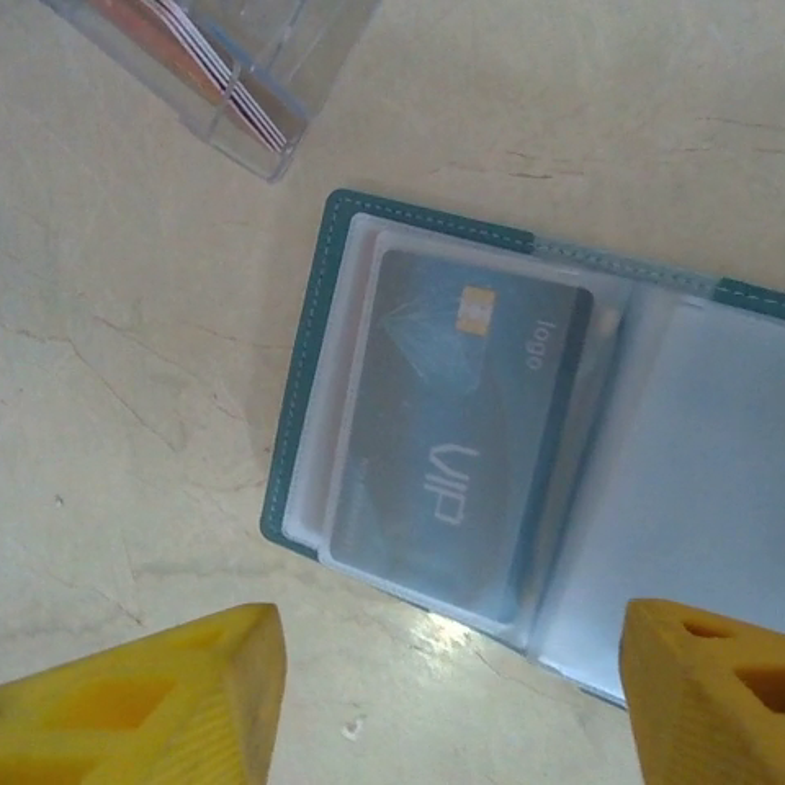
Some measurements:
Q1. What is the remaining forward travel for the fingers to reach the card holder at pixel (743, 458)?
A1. 49 mm

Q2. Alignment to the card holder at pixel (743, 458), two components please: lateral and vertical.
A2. 63 mm to the right, 0 mm up

